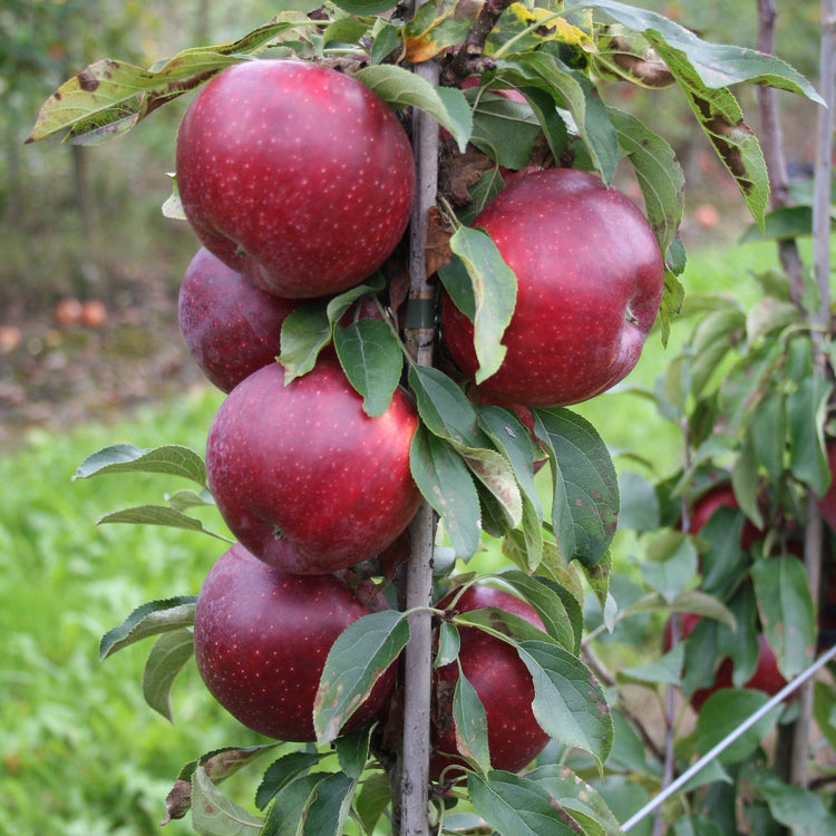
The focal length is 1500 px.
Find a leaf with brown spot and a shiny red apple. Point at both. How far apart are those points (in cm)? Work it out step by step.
Leaf with brown spot: pixel (142, 87), depth ~ 50.8 cm
Shiny red apple: pixel (566, 289), depth ~ 50.5 cm
Difference in the image plane ~ 15.9 cm
Depth difference = 50.8 - 50.5 = 0.3 cm
Distance = sqrt(difference in the image plane**2 + depth difference**2) = sqrt(15.9**2 + 0.3**2) = 15.9 cm
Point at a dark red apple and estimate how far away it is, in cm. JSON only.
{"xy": [294, 175], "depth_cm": 47.7}
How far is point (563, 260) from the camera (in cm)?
50.6
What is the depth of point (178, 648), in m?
0.613
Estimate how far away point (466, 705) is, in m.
0.525
